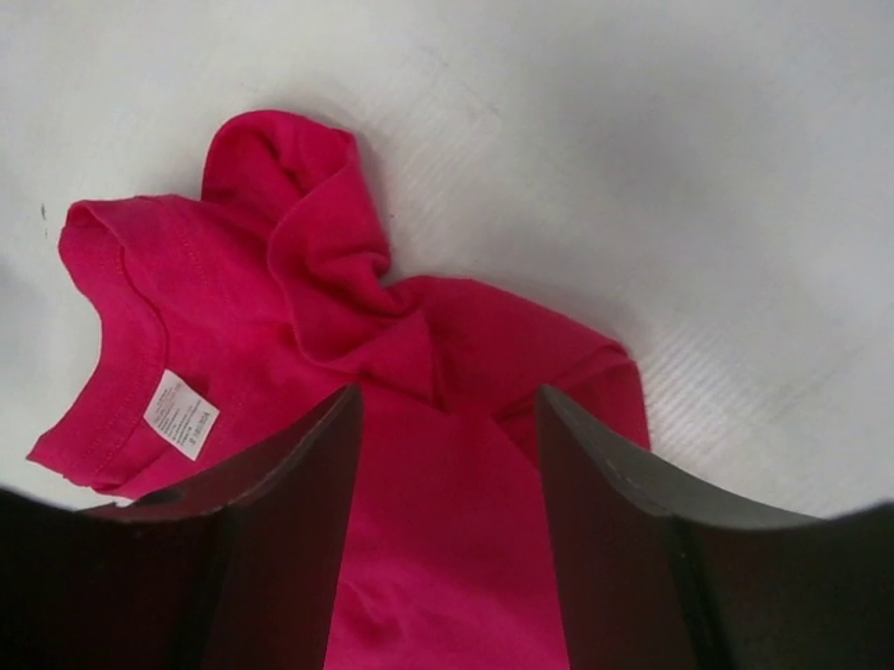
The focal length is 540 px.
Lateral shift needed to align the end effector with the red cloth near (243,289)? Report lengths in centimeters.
Just about 7.9 centimeters to the left.
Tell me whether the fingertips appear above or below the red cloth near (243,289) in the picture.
In the picture, the fingertips are below the red cloth near (243,289).
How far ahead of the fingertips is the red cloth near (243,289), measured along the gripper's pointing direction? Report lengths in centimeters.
The red cloth near (243,289): 6.5 centimeters.
